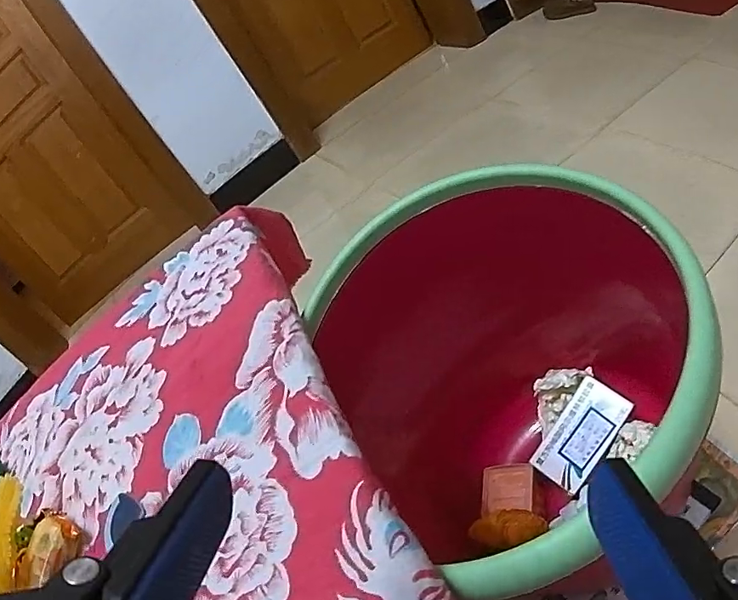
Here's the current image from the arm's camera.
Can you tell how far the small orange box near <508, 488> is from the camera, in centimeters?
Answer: 39.5
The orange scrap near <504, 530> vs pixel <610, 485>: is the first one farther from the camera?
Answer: yes
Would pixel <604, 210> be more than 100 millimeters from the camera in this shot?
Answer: yes
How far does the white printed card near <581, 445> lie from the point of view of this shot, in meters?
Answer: 0.386
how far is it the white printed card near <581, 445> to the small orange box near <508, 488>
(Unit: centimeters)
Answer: 6.9
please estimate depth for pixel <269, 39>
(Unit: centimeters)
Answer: 187.3
